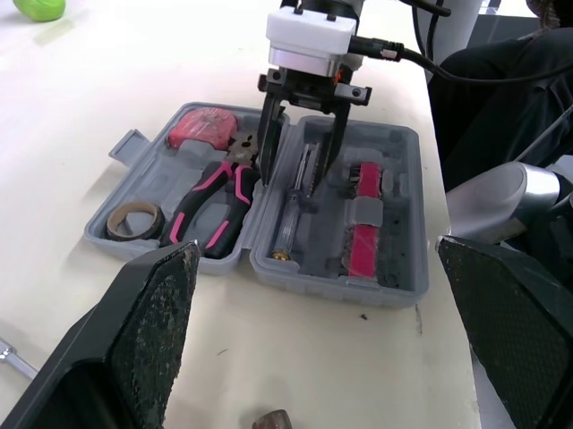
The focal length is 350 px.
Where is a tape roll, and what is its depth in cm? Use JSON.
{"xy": [118, 216], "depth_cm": 26.5}
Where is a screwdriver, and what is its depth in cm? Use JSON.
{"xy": [283, 246], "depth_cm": 25.4}
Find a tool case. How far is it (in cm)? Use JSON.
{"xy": [162, 174], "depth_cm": 30.4}
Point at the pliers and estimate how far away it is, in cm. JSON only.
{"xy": [235, 167], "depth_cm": 30.9}
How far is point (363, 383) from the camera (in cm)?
20.2
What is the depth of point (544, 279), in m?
0.070
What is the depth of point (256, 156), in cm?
32.2
